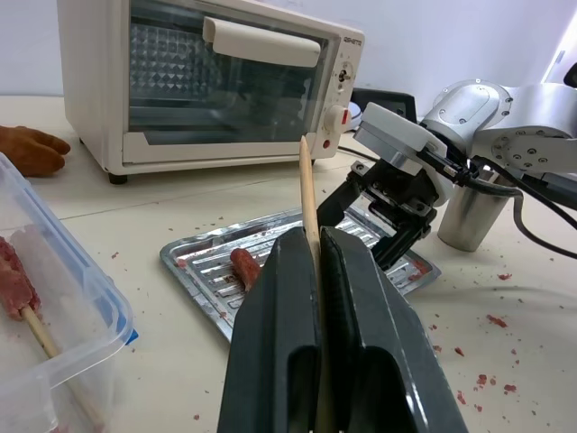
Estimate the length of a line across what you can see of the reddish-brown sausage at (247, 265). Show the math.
Actual span: about 2.0 cm
Endpoints: (234, 274), (256, 261)
Apparent span = sqrt((256 - 234)^2 + (274 - 261)^2) = 26 px
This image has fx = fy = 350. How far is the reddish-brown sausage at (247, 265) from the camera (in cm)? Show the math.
Distance from the camera = focal length * actual span / apparent span = 350 * 2.0 / 26 = 26.9 cm
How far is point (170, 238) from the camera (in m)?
0.311
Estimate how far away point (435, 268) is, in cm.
34.2
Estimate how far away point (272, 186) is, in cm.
45.0
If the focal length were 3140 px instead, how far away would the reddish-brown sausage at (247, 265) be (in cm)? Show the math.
Distance from the camera = focal length * actual span / apparent span = 3140 * 2.0 / 26 = 241.5 cm
